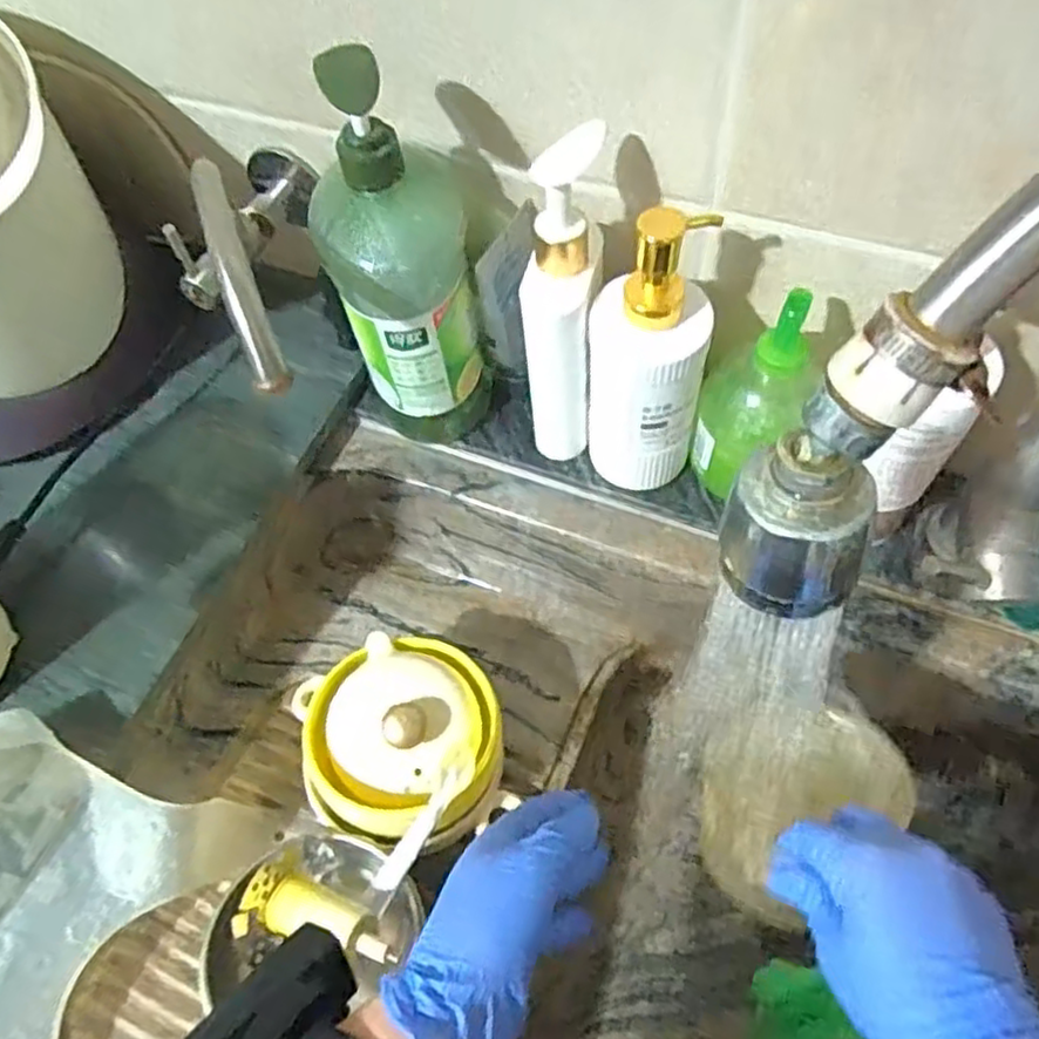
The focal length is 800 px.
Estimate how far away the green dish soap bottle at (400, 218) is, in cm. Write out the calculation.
Opposite edges: (318, 53), (476, 426)
Actual size ≈ 26.7 cm
Apparent size = √((476 - 318)² + (426 - 53)²) = 405 px
Distance from the camera = focal length × actual size / apparent size = 800 × 26.7 / 405 = 52.7 cm
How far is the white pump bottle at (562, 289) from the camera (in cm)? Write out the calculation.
Opposite edges: (571, 129), (547, 458)
Actual size ≈ 21.8 cm
Apparent size = √((571 - 547)² + (458 - 129)²) = 330 px
Distance from the camera = focal length × actual size / apparent size = 800 × 21.8 / 330 = 52.8 cm
